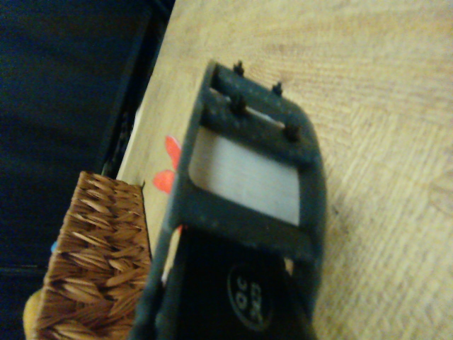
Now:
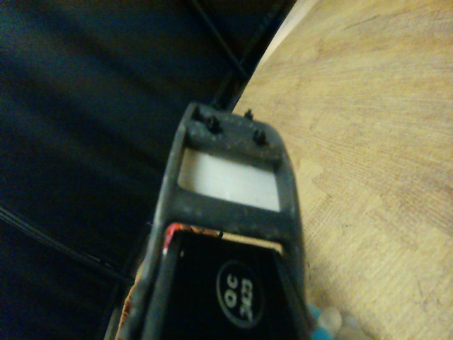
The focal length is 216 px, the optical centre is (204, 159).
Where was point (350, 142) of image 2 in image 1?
[225, 43]
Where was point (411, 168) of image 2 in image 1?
[259, 43]
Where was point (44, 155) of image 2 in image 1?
out of view
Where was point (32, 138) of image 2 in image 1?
out of view
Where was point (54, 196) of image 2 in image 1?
out of view
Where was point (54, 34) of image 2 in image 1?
out of view
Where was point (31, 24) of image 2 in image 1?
out of view
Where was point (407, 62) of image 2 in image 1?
out of view
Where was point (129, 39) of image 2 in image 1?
out of view
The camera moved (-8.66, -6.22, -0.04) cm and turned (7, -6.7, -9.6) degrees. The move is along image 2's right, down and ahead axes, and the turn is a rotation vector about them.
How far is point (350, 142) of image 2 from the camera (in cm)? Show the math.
Same point in image 1: (225, 43)
Lens distortion: small
With the camera's turn undone = (225, 43) rotated by (-7, 6.7, 9.6) degrees = (265, 80)
Parallax in x = 265 - 350 = -85 px
Pixels from centre = 265 - 204 = 61 px
Depth = (focal length · move right - pixels from centre · move ahead) / parallax = (216 · (-8.66) - 61 · (-0.04)) / (-85) = (-1870.56 - (-2.44)) / (-85) = -1868.12 / (-85) = 22.0 cm
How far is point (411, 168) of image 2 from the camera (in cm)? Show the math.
Same point in image 1: (259, 43)
Lens distortion: too large to triangulate
Estimated depth ≈ 15.8 cm
